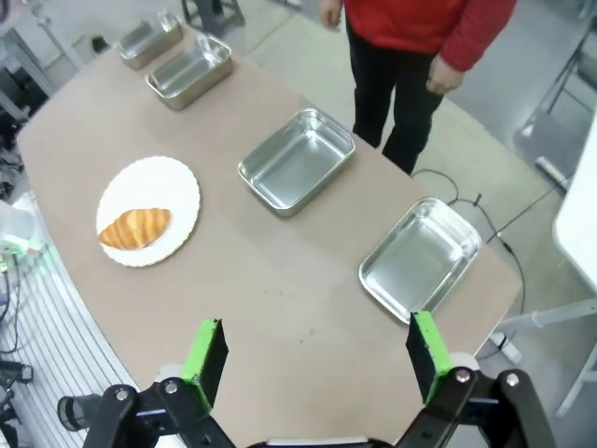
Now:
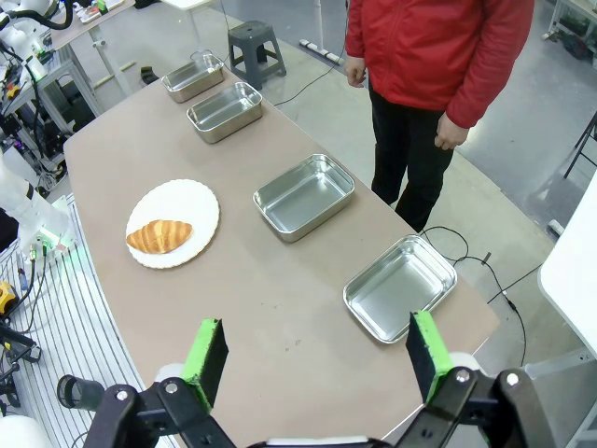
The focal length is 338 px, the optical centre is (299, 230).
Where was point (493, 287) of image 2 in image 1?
[487, 230]
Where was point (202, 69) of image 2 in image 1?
[158, 29]
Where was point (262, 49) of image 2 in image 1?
[218, 1]
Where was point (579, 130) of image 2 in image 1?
[559, 64]
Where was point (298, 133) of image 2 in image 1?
[278, 88]
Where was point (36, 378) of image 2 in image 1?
[34, 398]
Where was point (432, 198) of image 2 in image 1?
[421, 143]
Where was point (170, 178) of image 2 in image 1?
[137, 158]
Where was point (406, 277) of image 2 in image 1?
[421, 244]
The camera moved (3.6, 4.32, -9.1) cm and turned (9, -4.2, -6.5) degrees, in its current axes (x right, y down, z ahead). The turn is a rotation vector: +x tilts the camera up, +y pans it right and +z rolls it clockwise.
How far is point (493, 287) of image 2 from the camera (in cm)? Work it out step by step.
Same point in image 1: (487, 230)
Lens distortion: too large to triangulate
Estimated depth ≈ 142.9 cm
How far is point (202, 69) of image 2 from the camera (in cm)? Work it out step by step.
Same point in image 1: (158, 29)
Lens distortion: too large to triangulate
Estimated depth ≈ 99.3 cm
